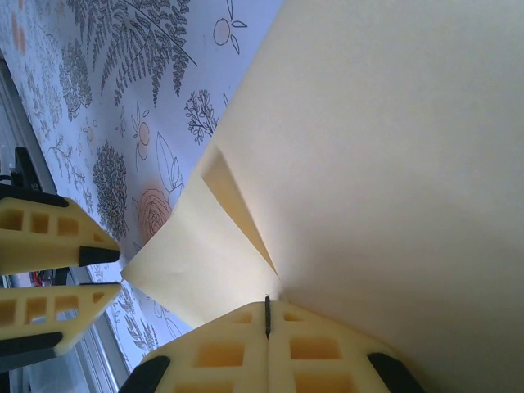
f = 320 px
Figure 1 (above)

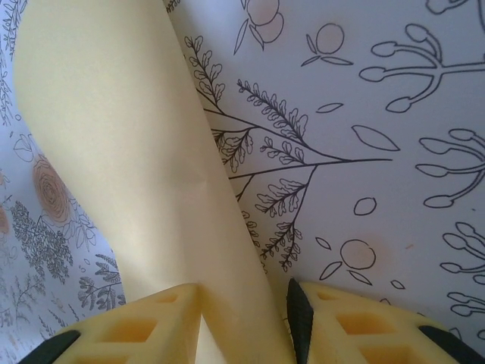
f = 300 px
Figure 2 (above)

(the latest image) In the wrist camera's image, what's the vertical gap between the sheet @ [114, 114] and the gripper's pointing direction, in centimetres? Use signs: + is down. -4.9
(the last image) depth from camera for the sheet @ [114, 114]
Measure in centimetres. 10.4
